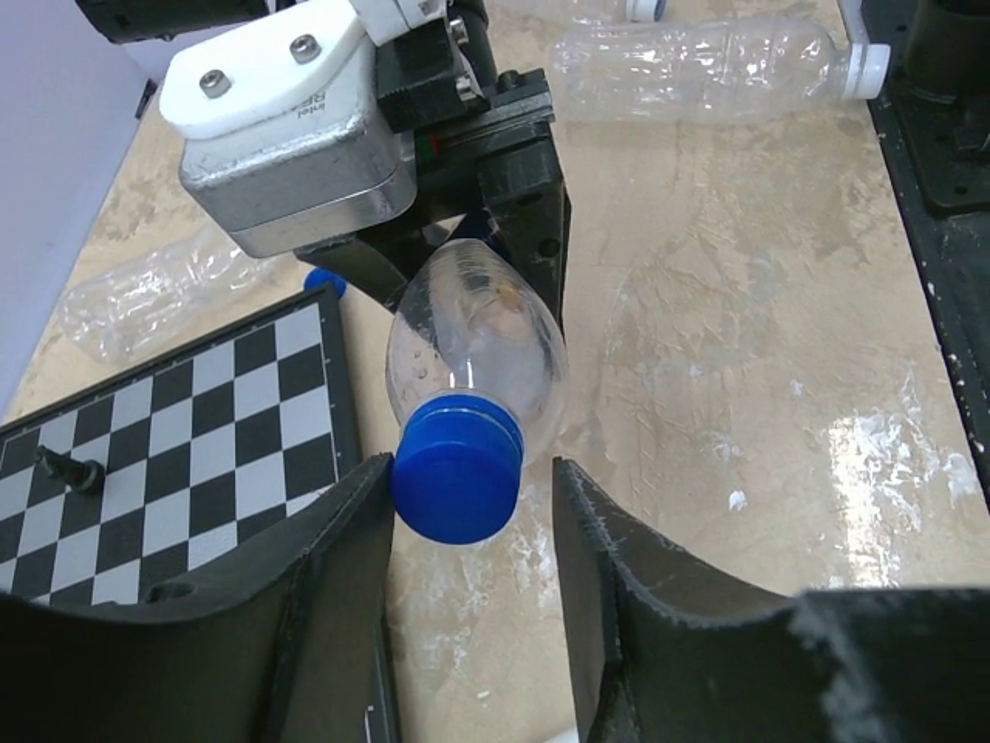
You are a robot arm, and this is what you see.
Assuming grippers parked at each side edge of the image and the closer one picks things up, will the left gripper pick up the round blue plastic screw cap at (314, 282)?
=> yes
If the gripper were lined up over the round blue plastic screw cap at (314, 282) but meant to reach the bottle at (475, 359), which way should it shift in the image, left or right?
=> right
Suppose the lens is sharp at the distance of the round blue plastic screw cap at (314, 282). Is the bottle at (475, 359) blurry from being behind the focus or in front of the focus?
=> in front of the focus
